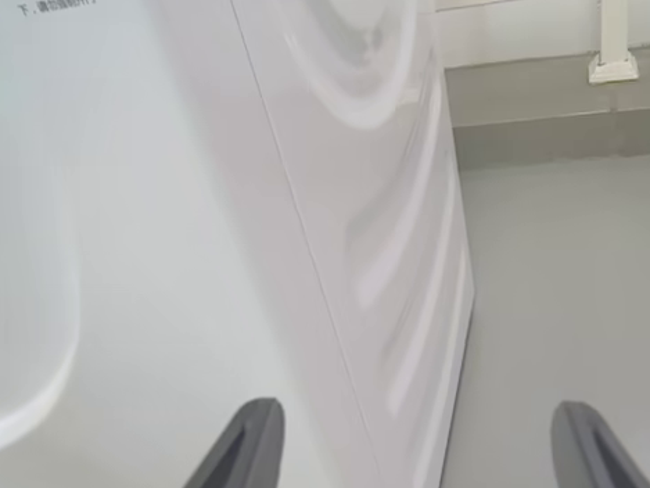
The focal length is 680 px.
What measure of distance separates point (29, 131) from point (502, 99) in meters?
0.920

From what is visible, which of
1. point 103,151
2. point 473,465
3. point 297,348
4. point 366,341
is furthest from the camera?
point 473,465

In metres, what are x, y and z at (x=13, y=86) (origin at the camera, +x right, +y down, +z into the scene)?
(-0.118, -0.058, 0.287)

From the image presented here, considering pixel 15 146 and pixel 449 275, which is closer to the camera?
pixel 15 146

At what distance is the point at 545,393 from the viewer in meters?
0.644

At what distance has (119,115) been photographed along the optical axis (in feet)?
0.857

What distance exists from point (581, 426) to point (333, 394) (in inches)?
10.43

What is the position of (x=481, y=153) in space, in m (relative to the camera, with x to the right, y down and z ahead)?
(0.240, -0.138, 1.070)

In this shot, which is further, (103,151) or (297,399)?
(297,399)

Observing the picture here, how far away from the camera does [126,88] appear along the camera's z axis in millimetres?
254

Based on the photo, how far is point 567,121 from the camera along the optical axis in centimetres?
100.8

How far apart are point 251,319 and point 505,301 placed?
0.547m

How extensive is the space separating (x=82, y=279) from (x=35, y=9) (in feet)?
0.372

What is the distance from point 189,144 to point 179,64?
27 millimetres

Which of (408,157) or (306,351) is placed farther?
(408,157)

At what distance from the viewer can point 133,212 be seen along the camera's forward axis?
0.931 ft

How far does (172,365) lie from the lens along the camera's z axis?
328 mm

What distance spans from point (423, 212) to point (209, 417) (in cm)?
28.7

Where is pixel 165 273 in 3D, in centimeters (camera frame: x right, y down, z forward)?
(-6.6, 1.3, 29.7)

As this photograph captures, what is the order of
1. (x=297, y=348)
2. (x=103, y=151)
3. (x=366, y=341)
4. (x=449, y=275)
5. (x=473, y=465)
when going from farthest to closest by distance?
1. (x=449, y=275)
2. (x=473, y=465)
3. (x=366, y=341)
4. (x=297, y=348)
5. (x=103, y=151)

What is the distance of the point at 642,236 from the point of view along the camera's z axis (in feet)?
2.704

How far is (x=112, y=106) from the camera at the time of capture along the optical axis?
0.854 feet

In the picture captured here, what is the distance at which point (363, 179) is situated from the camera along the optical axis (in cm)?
41.7
